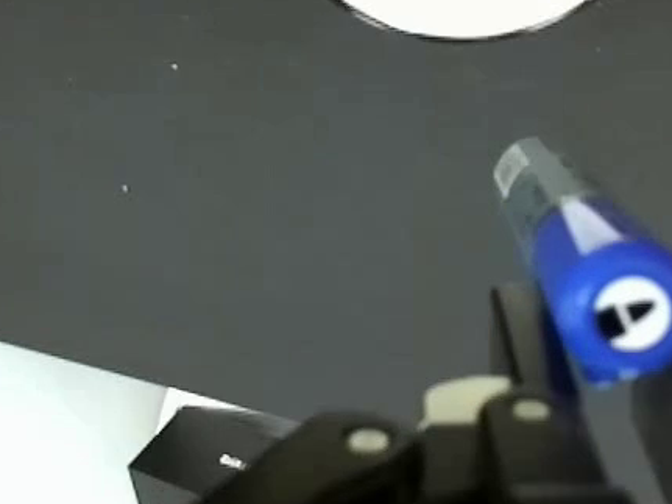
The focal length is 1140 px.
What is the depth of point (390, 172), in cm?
44.1
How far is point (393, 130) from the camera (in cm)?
42.6
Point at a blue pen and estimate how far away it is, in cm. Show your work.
Location: (619, 292)
Edges: (535, 280), (643, 231)
Apparent size = √((643 − 535)² + (280 − 231)²) = 119 px
Real size ≈ 1.6 cm
Depth = focal length × real size ÷ apparent size = 1140 × 1.6 ÷ 119 = 15.3 cm
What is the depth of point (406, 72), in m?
0.40
